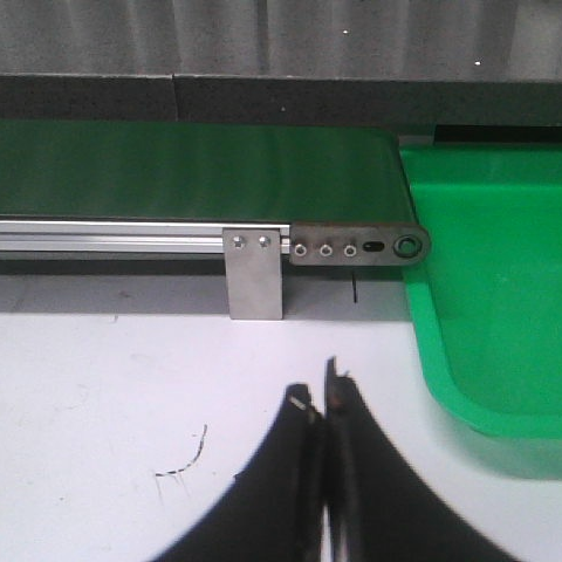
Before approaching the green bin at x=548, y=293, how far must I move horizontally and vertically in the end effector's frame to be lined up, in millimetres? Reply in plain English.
Move the gripper 155 mm right and 82 mm down.
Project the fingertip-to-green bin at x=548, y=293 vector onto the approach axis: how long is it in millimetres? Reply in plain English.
I'd say 263 mm.
